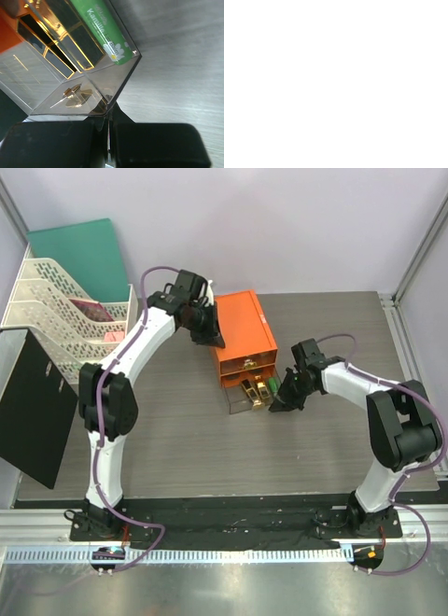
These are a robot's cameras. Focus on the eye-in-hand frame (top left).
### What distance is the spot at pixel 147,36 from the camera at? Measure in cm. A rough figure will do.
The spot at pixel 147,36 sits about 11 centimetres away.

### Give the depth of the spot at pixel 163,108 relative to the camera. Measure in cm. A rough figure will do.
That's 16 centimetres.

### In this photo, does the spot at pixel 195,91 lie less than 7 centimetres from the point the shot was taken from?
No.

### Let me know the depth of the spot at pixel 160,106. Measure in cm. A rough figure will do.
The spot at pixel 160,106 sits about 16 centimetres away.

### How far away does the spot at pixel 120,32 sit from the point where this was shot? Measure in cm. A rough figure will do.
I'd say 11 centimetres.

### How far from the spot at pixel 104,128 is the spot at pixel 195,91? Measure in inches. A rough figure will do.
About 4 inches apart.

